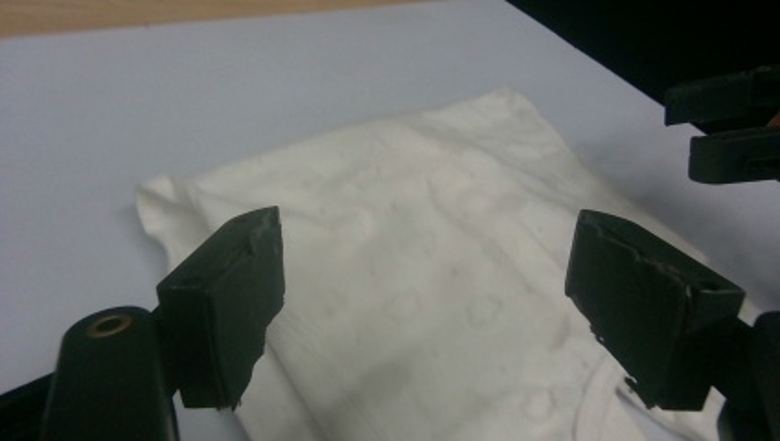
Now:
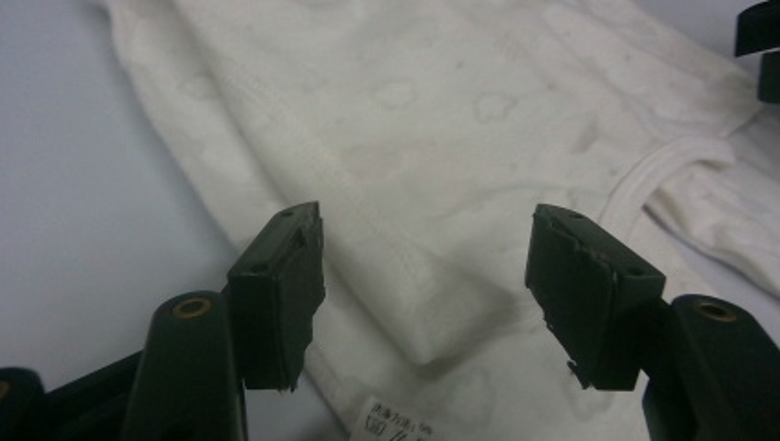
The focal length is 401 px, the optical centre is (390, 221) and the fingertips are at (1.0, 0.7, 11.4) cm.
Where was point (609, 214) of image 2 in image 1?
[585, 408]
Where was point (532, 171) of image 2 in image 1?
[519, 373]
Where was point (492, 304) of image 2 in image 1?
out of view
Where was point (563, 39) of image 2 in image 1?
[537, 236]
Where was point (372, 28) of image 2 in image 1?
[381, 244]
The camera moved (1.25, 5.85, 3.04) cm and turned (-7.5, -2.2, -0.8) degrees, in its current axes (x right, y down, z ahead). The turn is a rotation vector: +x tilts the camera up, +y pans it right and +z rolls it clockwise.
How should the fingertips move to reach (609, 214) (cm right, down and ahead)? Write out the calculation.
Match in image 1: (585, 408)
Lens distortion: small
Corrected for the turn = (585, 408) rotated by (7.5, 2.2, 0.8) degrees = (592, 353)
Disparity in y = 353 - 214 = 139 px
Pixels from centre = 353 - 221 = 132 px
Depth = (focal length * move down - pixels from centre * move ahead) / disparity = (401 * 5.85 - 132 * 3.04) / 139 = (2345.85 - 401.28) / 139 = 1944.57 / 139 = 14.0 cm
Right of the camera = (x - centre x) * depth / focal length = (609 - 390) * 14.0 / 401 = 7.6 cm
Down from the camera = (y - centre y) * depth / focal length = (214 - 221) * 14.0 / 401 = -0.2 cm
From the fingertips = (right, down, depth) - fingertips = (7.6, -0.2, 14.0) - (1.0, 0.7, 11.4) = (6.6, -0.9, 2.6) cm
Would closing now pinch that exact spot? no
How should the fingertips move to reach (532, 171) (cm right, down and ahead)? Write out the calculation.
Match in image 1: (519, 373)
Lens distortion: small
Corrected for the turn = (519, 373) rotated by (7.5, 2.2, 0.8) degrees = (529, 319)
Disparity in y = 319 - 171 = 148 px
Pixels from centre = 319 - 221 = 98 px
Depth = (focal length * move down - pixels from centre * move ahead) / disparity = (401 * 5.85 - 98 * 3.04) / 148 = (2345.85 - 297.92) / 148 = 2047.93 / 148 = 13.8 cm
Right of the camera = (x - centre x) * depth / focal length = (532 - 390) * 13.8 / 401 = 4.9 cm
Down from the camera = (y - centre y) * depth / focal length = (171 - 221) * 13.8 / 401 = -1.7 cm
From the fingertips = (right, down, depth) - fingertips = (4.9, -1.7, 13.8) - (1.0, 0.7, 11.4) = (3.9, -2.4, 2.4) cm
Would closing now pinch that exact spot? no
